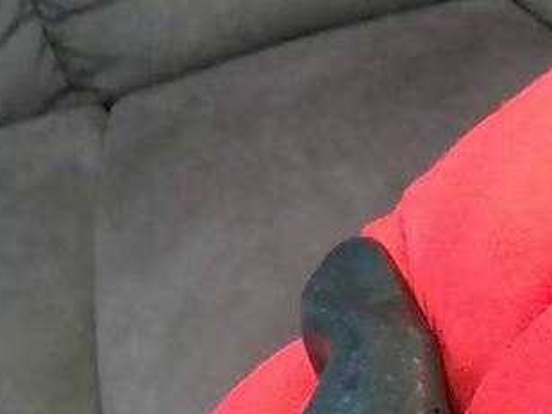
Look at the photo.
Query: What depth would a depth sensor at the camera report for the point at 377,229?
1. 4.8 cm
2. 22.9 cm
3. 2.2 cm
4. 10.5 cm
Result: 4. 10.5 cm
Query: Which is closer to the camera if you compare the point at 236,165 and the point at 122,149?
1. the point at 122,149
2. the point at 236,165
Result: 2. the point at 236,165
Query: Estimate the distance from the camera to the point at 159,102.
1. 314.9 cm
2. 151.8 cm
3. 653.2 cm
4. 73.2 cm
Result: 4. 73.2 cm
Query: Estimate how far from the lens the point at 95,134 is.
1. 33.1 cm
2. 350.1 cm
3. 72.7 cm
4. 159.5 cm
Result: 3. 72.7 cm
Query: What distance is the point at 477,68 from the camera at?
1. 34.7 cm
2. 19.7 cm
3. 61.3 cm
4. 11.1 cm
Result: 3. 61.3 cm
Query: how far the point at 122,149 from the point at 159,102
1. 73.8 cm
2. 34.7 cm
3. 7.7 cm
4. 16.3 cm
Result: 3. 7.7 cm
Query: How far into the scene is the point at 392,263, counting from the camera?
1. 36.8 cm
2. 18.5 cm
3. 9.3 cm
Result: 3. 9.3 cm
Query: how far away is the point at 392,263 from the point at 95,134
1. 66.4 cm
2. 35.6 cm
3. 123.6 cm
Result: 1. 66.4 cm
